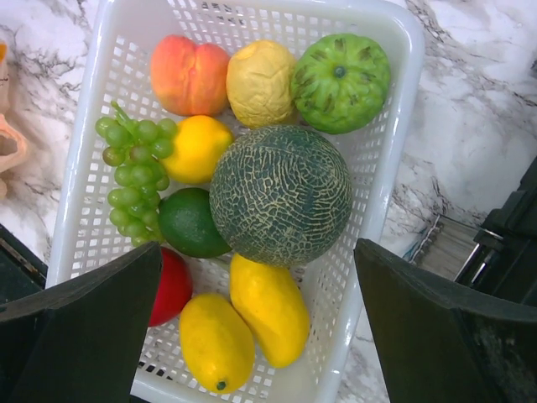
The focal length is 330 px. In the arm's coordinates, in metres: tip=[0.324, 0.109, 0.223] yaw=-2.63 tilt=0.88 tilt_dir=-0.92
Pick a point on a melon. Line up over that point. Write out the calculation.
Melon: pixel (282, 189)
Where the gripper would land: (282, 230)
Gap right in the image ≈ 0.000 m
Gap up in the image ≈ 0.029 m
Image right, in the arm's axes = (cos(yaw), sin(yaw)) = (cos(-2.63), sin(-2.63)) = (-0.872, -0.490)
Image up, in the arm's axes = (-sin(yaw), cos(yaw)) = (0.490, -0.872)
Move = gap right × image right + gap up × image up = 0.000 × (-0.872, -0.490) + 0.029 × (0.490, -0.872) = (0.014, -0.025) m
Goal = tip + move = (0.324, 0.109) + (0.014, -0.025) = (0.338, 0.084) m
Length of the move = √(0.014² + (-0.025)²) = 0.029 m
Already lined up (within 0.02 m)? 0.029 ≥ 0.02, so no
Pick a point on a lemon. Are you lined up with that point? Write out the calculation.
Lemon: pixel (202, 138)
Where the gripper would land: (282, 230)
Gap right in the image ≈ -0.078 m
Gap up in the image ≈ 0.077 m
Image right, in the arm's axes = (cos(yaw), sin(yaw)) = (cos(-2.63), sin(-2.63)) = (-0.872, -0.490)
Image up, in the arm's axes = (-sin(yaw), cos(yaw)) = (0.490, -0.872)
Move = gap right × image right + gap up × image up = -0.078 × (-0.872, -0.490) + 0.077 × (0.490, -0.872) = (0.106, -0.029) m
Goal = tip + move = (0.324, 0.109) + (0.106, -0.029) = (0.430, 0.080) m
Length of the move = √(0.106² + (-0.029)²) = 0.110 m
Lined up (within 0.02 m)? 0.110 ≥ 0.02, so no
